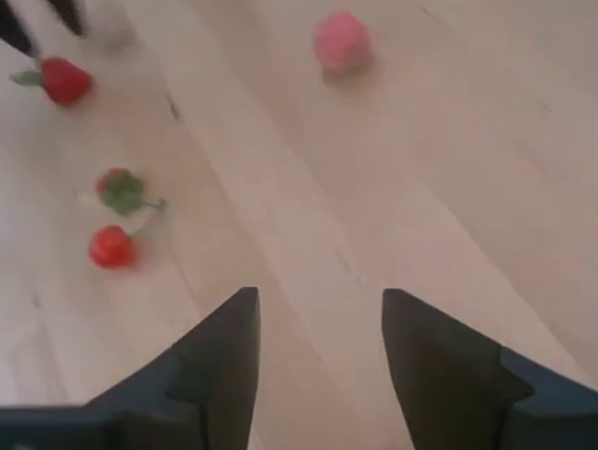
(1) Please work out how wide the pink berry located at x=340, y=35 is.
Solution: The pink berry located at x=340, y=35 measures 3.1 centimetres across.
